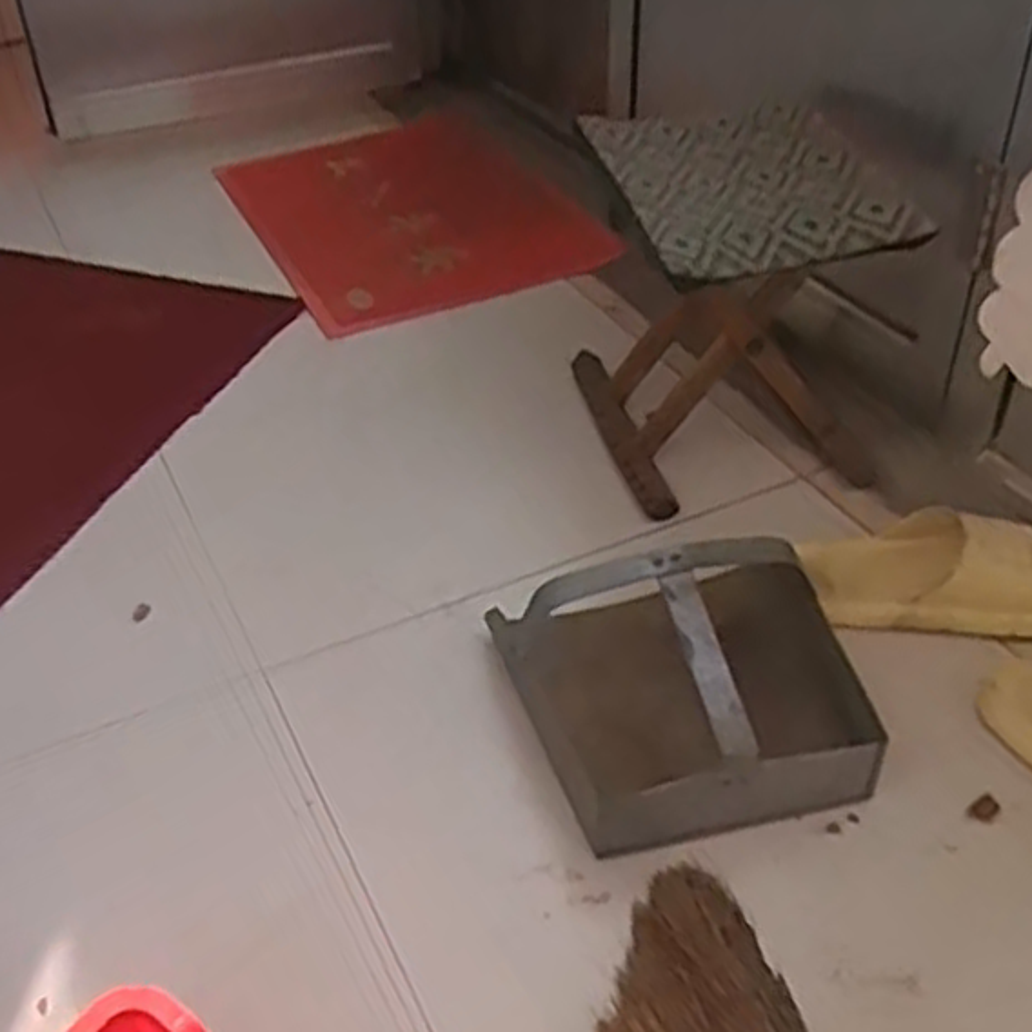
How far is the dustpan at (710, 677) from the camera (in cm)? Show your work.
Edge pixels: (629, 557), (754, 825)
True size ~ 24.0 cm
Apparent size = sqrt((754 - 629)**2 + (825 - 557)**2) = 296 px
Focal length ~ 1180 px
Depth = focal length * true size / apparent size = 1180 * 24.0 / 296 = 95.7 cm
